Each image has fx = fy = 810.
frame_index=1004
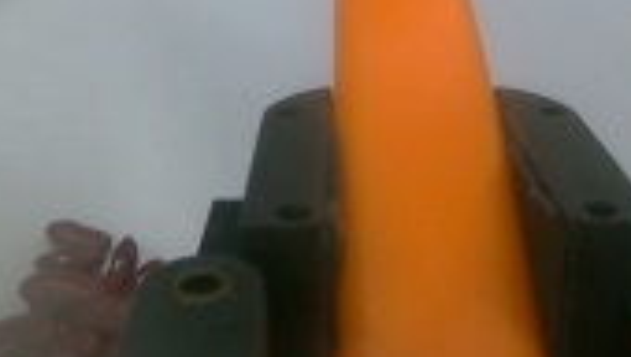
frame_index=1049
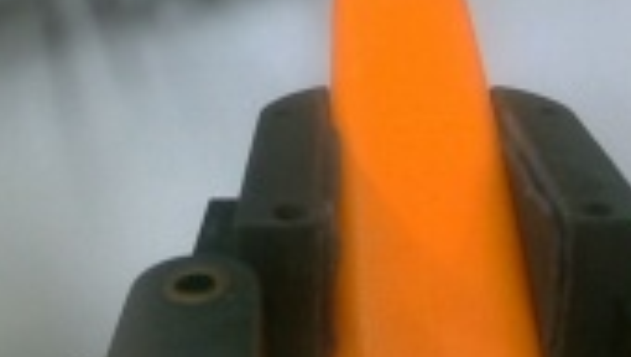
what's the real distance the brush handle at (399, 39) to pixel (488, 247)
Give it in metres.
Around 0.030 m

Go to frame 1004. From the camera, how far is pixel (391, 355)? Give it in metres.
Around 0.078 m

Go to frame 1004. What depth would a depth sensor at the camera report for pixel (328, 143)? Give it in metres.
Around 0.094 m

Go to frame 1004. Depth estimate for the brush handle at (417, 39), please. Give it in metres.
Around 0.092 m

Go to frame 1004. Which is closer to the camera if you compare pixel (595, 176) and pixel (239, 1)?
Pixel (595, 176)

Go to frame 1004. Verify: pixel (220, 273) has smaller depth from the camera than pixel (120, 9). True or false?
True

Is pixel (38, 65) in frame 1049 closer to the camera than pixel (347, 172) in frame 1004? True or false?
False

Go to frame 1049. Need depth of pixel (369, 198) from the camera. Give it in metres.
Around 0.089 m

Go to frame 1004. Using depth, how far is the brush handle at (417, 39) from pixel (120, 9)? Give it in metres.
Around 0.161 m

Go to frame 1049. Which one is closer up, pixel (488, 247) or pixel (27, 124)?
Pixel (488, 247)

